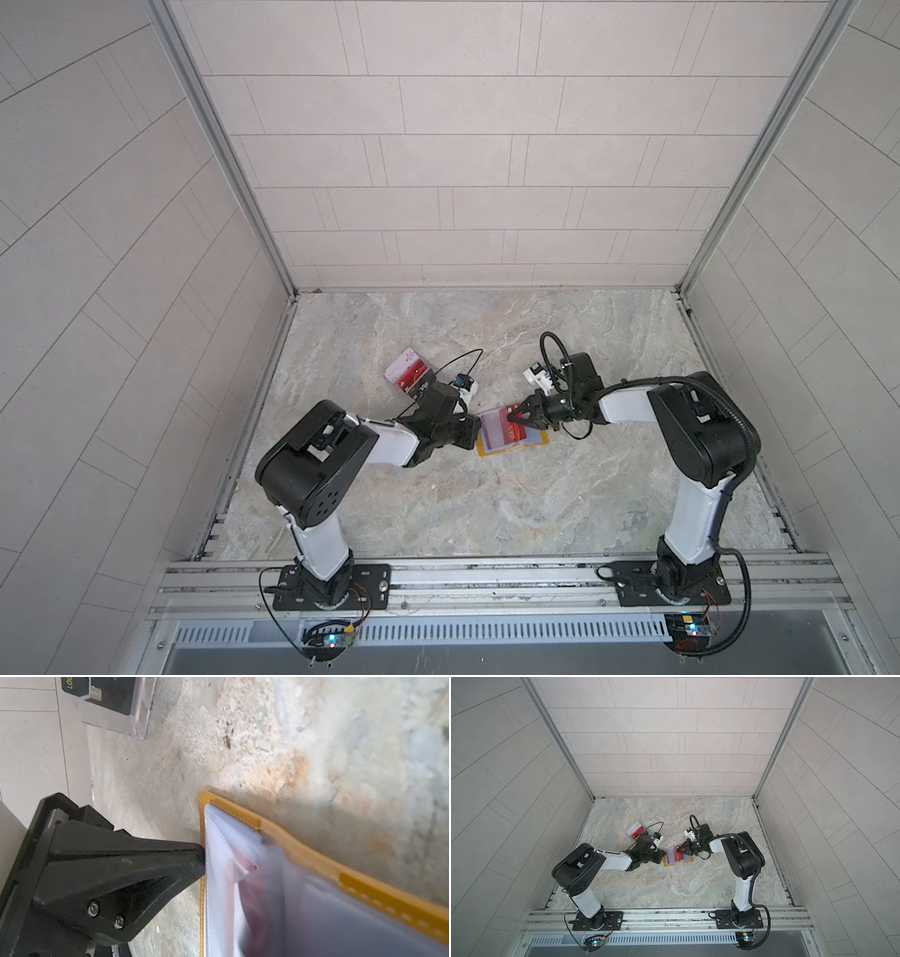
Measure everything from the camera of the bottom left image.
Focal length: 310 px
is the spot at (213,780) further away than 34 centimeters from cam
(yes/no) No
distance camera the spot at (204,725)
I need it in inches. 6.2 inches
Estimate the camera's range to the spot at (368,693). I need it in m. 0.076 meters
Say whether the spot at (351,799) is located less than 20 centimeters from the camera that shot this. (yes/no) Yes
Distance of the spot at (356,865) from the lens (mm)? 86 millimeters
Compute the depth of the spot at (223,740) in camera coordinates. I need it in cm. 14.1 centimeters
